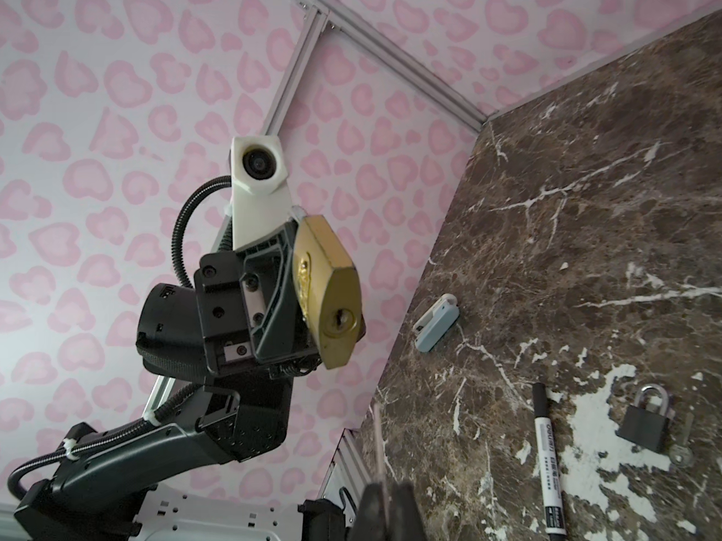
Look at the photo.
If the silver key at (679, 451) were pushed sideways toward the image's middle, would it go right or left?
left
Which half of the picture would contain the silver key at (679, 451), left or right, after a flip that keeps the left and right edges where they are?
right
